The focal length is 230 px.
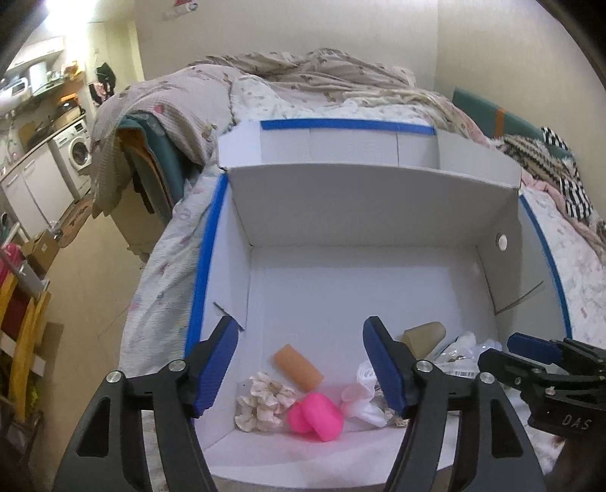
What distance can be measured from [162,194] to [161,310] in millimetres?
298

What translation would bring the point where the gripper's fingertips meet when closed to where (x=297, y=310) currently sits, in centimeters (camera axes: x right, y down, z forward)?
(-0.3, 2.3, 12.0)

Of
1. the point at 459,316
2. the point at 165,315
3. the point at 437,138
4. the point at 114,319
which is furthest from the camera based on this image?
the point at 114,319

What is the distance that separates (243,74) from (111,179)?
0.871 meters

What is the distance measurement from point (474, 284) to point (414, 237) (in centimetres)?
11.2

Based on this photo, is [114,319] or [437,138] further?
[114,319]

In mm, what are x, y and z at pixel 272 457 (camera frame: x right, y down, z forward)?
(-20, 142, 120)

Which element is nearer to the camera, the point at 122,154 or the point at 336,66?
the point at 122,154

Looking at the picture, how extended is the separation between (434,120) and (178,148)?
101.1 centimetres

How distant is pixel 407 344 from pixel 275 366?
0.139 meters

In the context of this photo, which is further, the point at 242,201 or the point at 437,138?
the point at 437,138

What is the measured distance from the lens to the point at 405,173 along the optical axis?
0.188 metres

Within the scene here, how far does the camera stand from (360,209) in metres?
0.231

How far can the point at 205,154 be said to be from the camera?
1.544 ft

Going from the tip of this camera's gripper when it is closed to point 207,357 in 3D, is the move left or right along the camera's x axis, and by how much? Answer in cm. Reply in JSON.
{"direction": "left", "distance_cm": 3.6}

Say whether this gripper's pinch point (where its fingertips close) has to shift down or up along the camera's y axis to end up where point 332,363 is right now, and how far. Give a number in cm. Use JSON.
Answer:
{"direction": "down", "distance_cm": 7.2}

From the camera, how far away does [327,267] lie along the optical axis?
275 mm

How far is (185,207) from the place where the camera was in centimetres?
38.5

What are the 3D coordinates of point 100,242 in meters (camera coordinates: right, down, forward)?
(-1.310, -0.097, 1.115)

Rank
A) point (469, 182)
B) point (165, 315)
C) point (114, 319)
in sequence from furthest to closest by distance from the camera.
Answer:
point (114, 319)
point (165, 315)
point (469, 182)

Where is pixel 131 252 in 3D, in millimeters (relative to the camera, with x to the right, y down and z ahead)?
(-921, -27, 1029)

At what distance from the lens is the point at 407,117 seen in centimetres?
72.4

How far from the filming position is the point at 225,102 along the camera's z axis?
677 millimetres

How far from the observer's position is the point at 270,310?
0.252m

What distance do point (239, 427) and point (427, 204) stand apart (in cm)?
29.7

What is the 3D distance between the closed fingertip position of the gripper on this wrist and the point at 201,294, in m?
0.065

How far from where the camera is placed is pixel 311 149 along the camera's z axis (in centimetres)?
38.4
